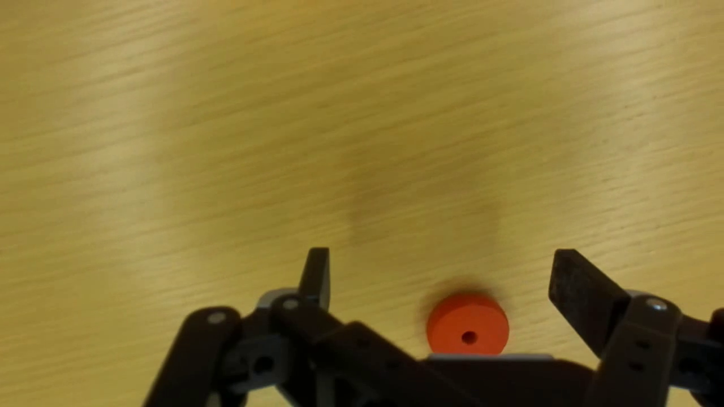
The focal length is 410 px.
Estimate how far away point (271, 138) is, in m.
0.167
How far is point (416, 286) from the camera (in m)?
0.191
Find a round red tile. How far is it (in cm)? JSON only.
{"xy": [468, 322], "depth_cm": 18.7}
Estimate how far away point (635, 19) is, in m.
0.154
